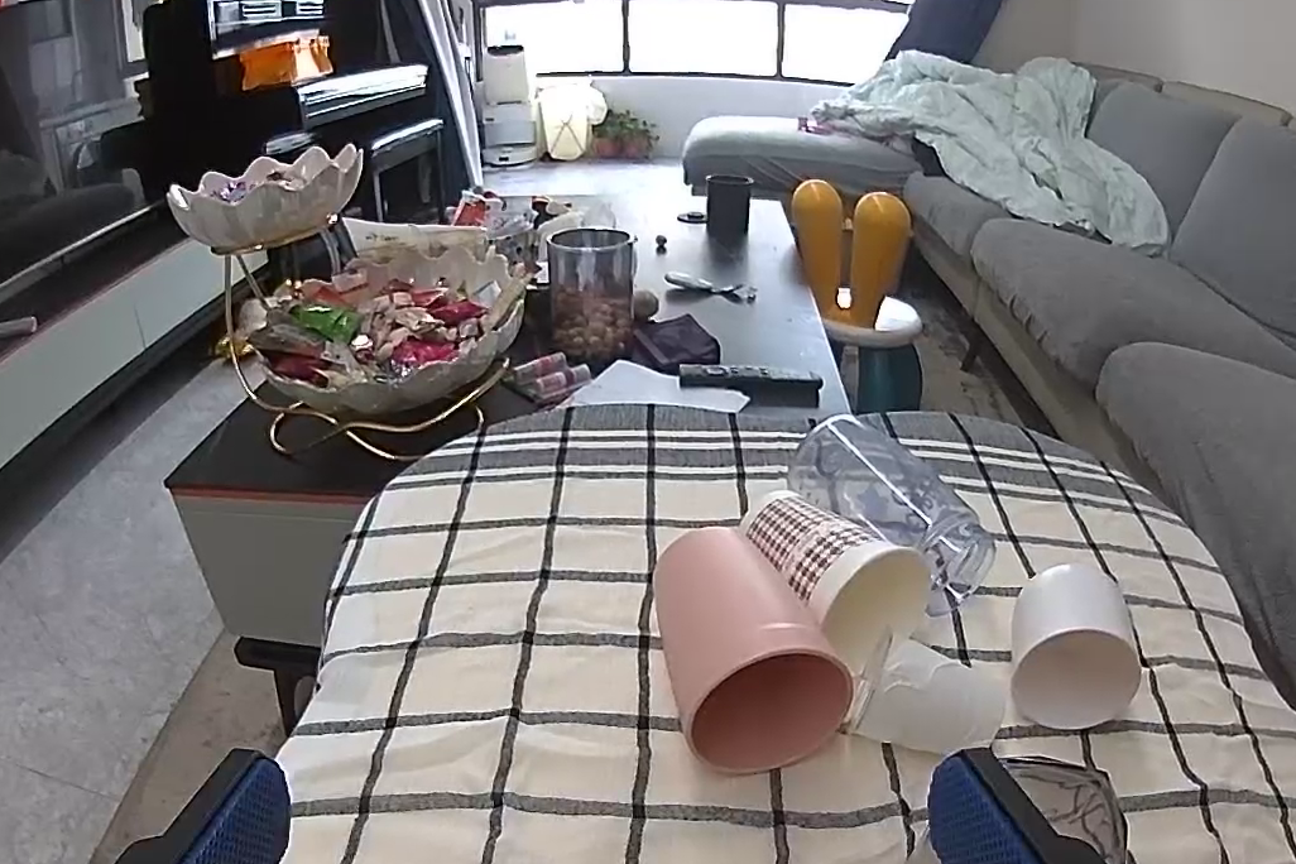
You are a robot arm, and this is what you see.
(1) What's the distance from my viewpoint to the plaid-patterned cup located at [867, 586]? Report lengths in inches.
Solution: 13.7 inches
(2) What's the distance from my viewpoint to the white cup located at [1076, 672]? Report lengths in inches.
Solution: 12.6 inches
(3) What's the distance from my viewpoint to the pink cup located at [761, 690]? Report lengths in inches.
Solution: 13.6 inches
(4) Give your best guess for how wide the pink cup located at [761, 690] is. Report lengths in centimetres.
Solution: 6.7 centimetres
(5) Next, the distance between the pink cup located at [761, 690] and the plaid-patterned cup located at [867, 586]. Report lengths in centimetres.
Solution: 6.9 centimetres
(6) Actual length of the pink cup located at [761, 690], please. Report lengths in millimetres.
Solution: 117 millimetres
